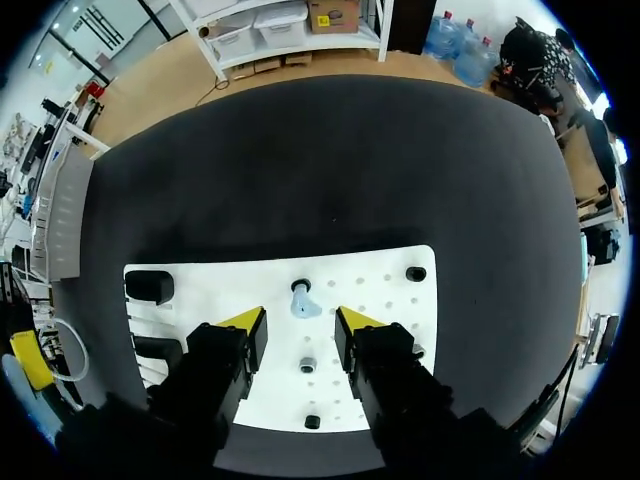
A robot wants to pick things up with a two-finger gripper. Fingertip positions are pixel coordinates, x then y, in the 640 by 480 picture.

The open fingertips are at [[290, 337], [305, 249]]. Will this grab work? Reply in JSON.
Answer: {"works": true}

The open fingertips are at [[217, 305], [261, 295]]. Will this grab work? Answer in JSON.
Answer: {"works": false, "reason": "misses"}

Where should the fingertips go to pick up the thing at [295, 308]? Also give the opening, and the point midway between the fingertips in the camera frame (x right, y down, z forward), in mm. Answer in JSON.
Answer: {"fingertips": [[277, 309], [330, 289]], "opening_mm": 39, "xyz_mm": [-3, 45, 138]}

